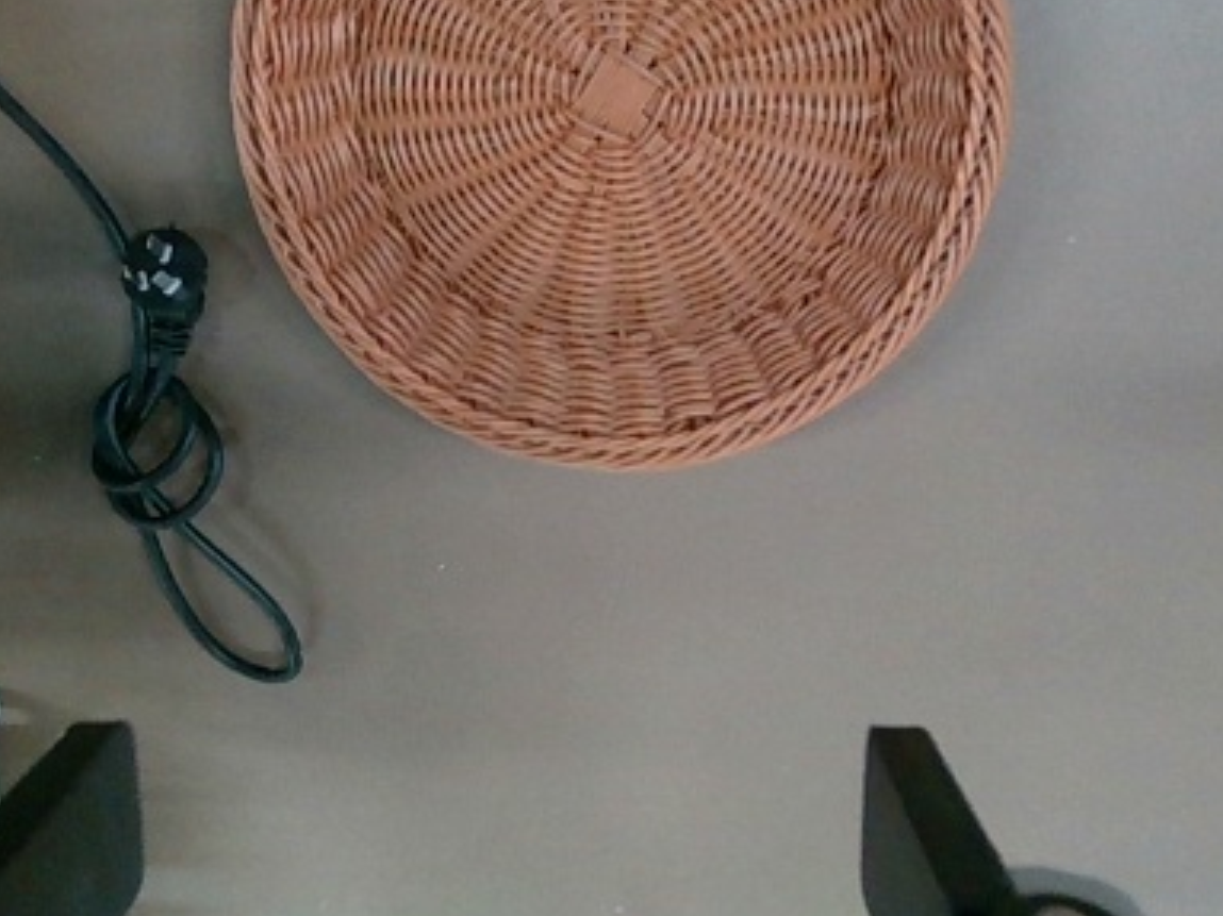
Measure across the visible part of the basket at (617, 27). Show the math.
Real span ≈ 28.8 cm
Edges: (234, 75), (1007, 75)
Span in pixels = 1007 − 234 = 773 px
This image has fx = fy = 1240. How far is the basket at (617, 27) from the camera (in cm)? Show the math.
Depth = focal length × real span / span in pixels = 1240 × 28.8 / 773 = 46.2 cm
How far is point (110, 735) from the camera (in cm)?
14.1
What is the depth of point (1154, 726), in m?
0.586
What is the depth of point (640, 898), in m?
0.634
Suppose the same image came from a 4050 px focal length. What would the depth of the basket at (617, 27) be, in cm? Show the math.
Depth = focal length × real span / span in pixels = 4050 × 28.8 / 773 = 150.9 cm
